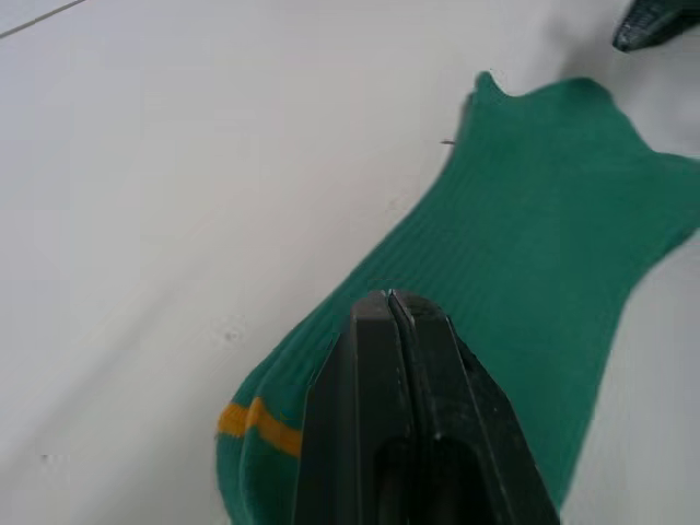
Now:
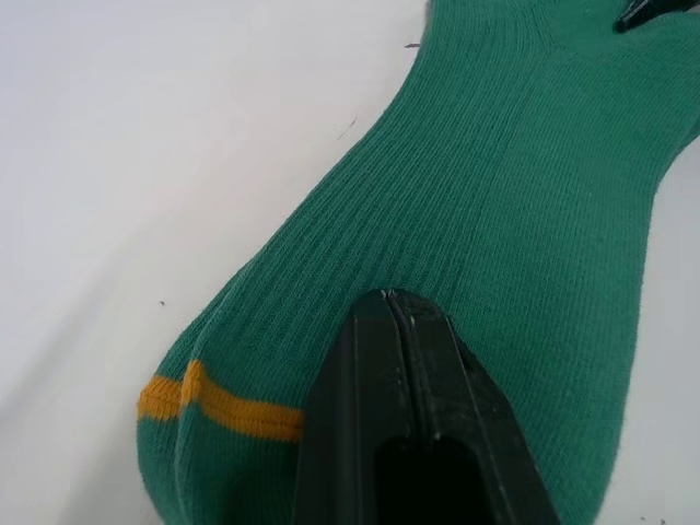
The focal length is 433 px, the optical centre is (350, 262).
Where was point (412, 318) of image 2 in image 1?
on the gripper
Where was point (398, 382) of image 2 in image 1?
on the gripper
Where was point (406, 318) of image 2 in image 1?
on the gripper
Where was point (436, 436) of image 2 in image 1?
on the gripper
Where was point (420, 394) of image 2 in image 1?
on the gripper
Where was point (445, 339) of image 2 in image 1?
on the gripper
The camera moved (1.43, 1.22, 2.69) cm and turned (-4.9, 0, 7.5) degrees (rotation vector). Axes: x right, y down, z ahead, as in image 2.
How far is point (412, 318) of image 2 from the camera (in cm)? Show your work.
Match in image 1: it moves with the camera, so can't triangulate
Estimated depth ≈ 7.4 cm
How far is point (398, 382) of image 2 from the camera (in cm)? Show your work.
Match in image 1: it moves with the camera, so can't triangulate
Estimated depth ≈ 6.3 cm
